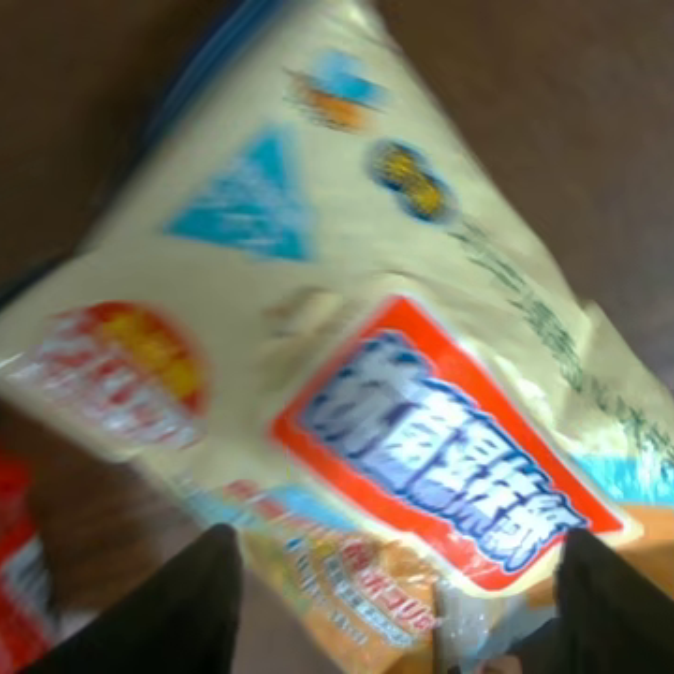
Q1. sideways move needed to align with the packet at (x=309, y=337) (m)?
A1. Laterally, the packet at (x=309, y=337) lies away from the gripper tips by 0.019 m left.

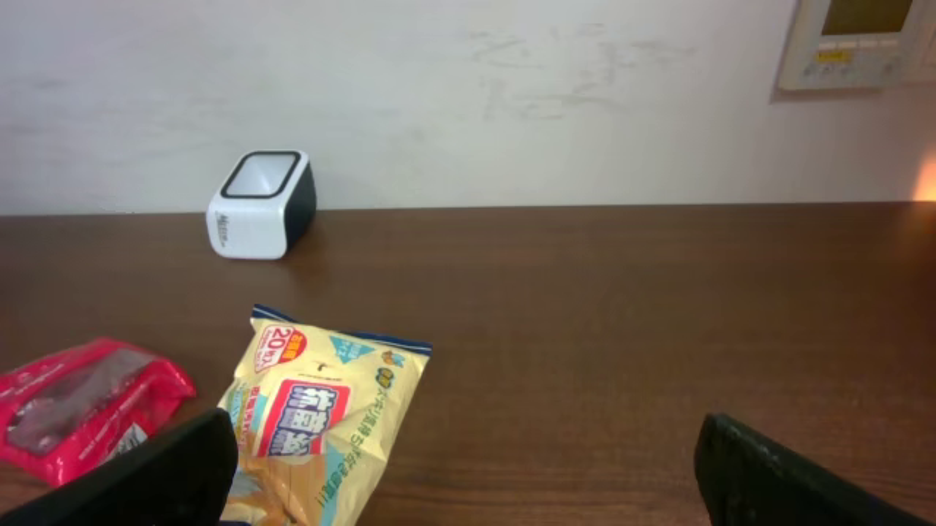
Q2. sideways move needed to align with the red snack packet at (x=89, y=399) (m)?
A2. Laterally, the red snack packet at (x=89, y=399) lies away from the gripper tips by 0.234 m left.

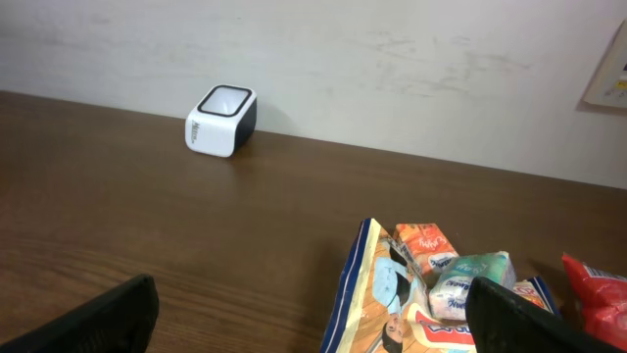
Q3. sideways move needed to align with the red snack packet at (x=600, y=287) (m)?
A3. Laterally, the red snack packet at (x=600, y=287) lies away from the gripper tips by 0.271 m right.

